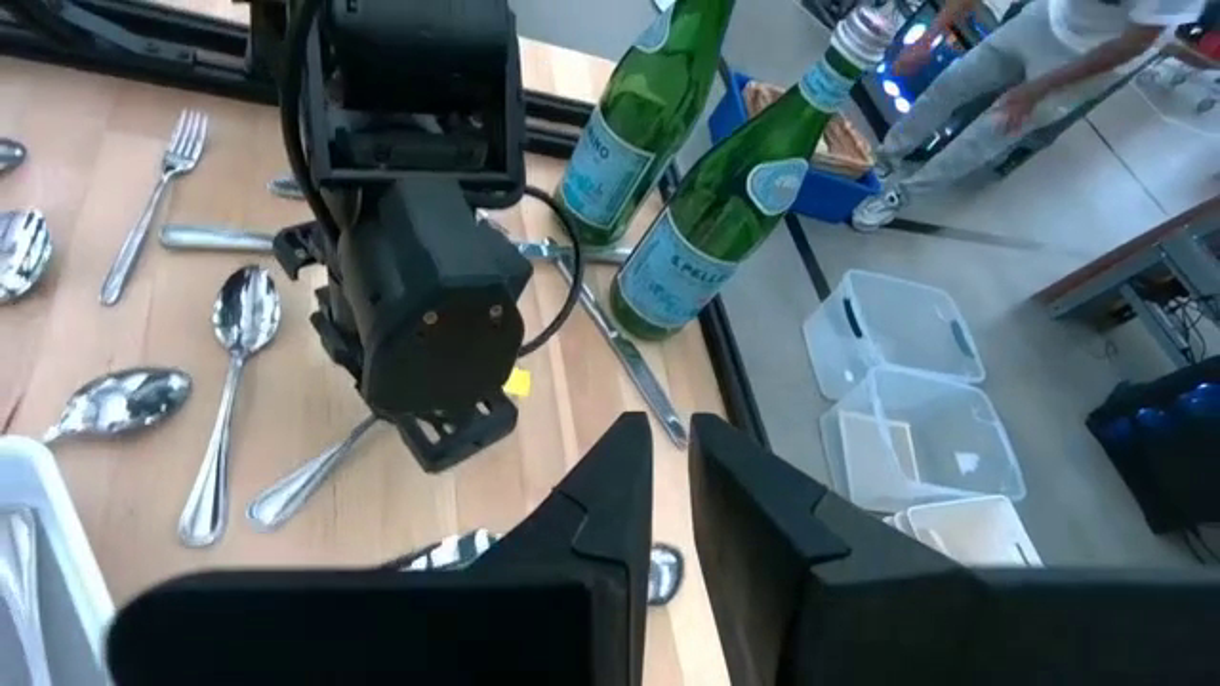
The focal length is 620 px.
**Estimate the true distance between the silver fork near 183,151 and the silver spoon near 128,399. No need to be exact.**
roughly 0.21 meters

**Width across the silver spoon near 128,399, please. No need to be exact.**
It's about 0.04 meters across.

